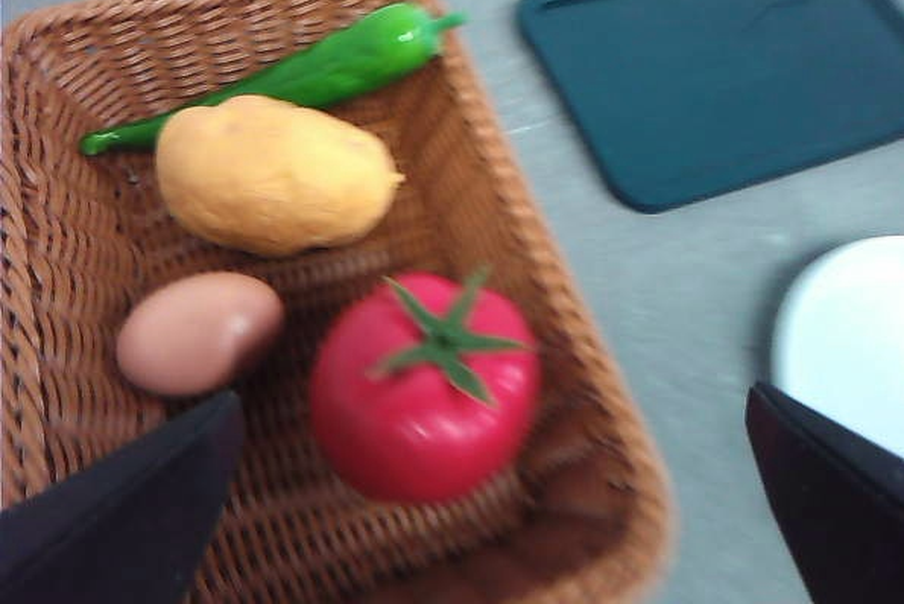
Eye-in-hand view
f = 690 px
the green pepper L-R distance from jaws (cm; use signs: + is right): -8.8
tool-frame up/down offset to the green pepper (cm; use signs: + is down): -3.1
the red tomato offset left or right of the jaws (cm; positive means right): -2.3
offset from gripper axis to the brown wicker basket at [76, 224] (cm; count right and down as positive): -16.9, 2.0
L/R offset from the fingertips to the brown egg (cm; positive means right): -11.0
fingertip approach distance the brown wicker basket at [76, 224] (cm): 15.7
